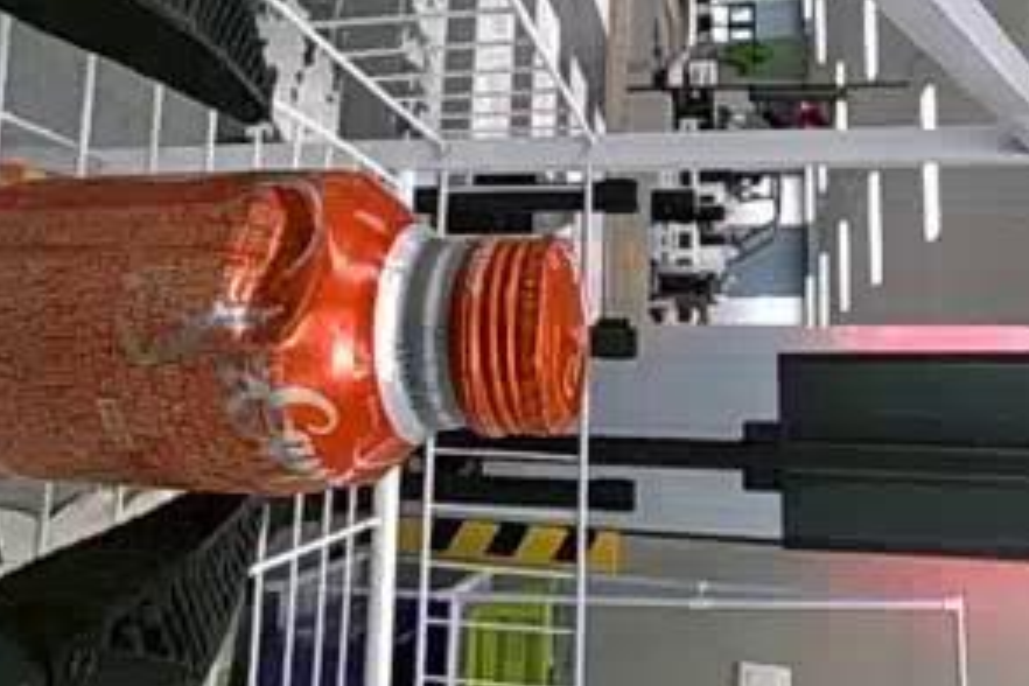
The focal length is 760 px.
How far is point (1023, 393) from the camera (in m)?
1.186
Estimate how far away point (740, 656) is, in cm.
183.9
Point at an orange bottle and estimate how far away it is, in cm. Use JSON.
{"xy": [225, 334], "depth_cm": 12.7}
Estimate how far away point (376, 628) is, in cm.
37.0
